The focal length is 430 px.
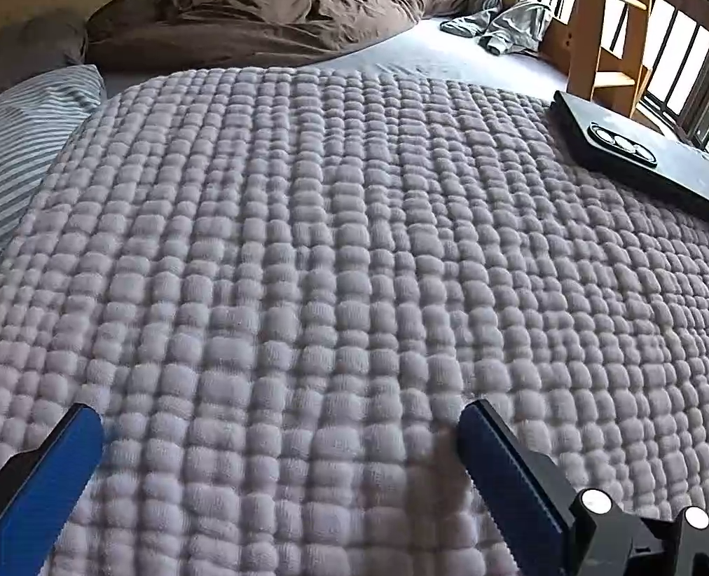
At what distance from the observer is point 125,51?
0.927 meters

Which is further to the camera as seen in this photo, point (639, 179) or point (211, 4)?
point (211, 4)

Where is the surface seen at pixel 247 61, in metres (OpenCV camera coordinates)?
(-0.256, -0.593, 0.989)

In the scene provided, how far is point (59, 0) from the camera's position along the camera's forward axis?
3.931ft

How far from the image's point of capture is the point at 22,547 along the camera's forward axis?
0.174ft

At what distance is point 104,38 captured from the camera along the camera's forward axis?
959mm

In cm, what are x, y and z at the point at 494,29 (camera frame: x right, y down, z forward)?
(55.3, -92.9, 132.0)

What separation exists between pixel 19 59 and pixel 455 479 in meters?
1.372

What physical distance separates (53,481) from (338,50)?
1246 millimetres

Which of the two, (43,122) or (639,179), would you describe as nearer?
(639,179)

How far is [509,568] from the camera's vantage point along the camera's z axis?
0.091 meters

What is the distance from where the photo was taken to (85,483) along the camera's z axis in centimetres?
8.7

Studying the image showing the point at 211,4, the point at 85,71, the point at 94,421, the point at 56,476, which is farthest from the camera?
the point at 211,4

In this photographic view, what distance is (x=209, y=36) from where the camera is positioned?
958 millimetres

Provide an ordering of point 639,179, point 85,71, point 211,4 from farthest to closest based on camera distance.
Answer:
1. point 211,4
2. point 85,71
3. point 639,179

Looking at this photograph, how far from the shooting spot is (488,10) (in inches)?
53.80

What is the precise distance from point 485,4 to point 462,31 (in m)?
0.224

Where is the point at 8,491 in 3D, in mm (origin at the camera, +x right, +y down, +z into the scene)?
(-65, 41, 57)

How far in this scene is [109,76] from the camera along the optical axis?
3.016 ft

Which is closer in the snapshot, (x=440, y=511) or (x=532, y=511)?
(x=532, y=511)

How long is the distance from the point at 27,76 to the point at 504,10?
1651 mm

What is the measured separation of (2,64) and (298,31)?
2.875 ft

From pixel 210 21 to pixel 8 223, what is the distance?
0.864m
